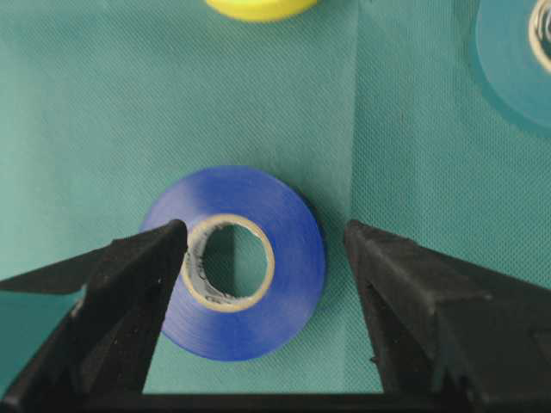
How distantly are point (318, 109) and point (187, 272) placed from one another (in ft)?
0.268

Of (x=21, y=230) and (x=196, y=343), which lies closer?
(x=196, y=343)

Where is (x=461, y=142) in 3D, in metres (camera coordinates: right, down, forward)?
(0.071, -0.027, 0.211)

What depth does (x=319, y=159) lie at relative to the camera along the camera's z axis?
0.221 metres

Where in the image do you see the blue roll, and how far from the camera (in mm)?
(283, 283), 198 mm

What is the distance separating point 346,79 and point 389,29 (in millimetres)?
25

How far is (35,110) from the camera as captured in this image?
24.6 cm

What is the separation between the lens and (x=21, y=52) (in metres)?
0.248

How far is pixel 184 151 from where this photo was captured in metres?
0.232

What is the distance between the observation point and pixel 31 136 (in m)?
0.246

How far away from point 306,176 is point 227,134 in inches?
1.46

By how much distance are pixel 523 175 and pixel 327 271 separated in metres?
0.080

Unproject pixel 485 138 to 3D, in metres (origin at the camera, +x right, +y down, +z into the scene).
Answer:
(0.080, -0.028, 0.209)

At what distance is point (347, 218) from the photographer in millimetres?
218

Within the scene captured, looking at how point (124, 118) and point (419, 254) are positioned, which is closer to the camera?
point (419, 254)

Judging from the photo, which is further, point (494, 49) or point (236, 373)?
point (236, 373)

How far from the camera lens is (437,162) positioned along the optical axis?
0.696 ft

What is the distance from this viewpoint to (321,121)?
221 millimetres
